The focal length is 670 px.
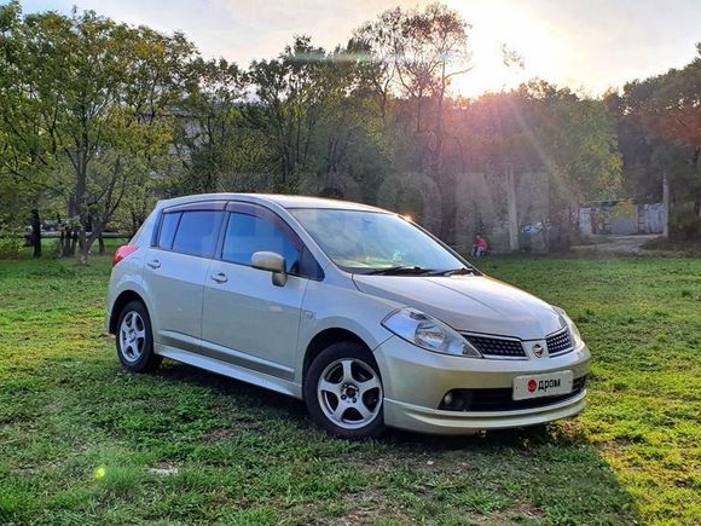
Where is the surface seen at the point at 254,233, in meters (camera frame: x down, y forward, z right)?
(-0.22, 5.10, -0.74)

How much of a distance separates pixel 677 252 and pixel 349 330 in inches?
1127

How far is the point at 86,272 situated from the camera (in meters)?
19.4

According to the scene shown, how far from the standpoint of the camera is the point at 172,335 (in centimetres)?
546

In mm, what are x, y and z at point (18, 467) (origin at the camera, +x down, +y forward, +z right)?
(1108, 3496, -1797)

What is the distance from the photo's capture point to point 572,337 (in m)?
4.52

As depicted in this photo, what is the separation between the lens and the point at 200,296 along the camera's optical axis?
518 centimetres

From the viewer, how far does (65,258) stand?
2564 centimetres

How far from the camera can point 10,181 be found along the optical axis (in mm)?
23350

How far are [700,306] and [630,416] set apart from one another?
7.56 metres

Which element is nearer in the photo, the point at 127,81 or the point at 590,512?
the point at 590,512

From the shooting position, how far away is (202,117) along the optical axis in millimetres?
30614

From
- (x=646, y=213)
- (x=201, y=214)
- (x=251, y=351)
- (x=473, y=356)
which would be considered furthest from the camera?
(x=646, y=213)

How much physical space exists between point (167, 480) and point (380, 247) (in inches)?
92.3

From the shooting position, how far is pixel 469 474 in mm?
3702

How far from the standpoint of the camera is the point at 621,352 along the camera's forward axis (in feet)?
24.5

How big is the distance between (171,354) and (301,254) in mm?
1637

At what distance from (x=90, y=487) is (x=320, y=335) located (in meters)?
1.69

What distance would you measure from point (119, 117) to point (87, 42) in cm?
262

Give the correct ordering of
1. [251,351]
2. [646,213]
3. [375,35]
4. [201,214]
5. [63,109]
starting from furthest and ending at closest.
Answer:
[646,213] > [375,35] > [63,109] > [201,214] > [251,351]

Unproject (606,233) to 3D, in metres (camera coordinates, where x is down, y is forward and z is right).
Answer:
(-1.95, 46.71, 17.05)

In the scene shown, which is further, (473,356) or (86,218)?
(86,218)

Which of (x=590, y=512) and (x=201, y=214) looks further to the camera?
(x=201, y=214)
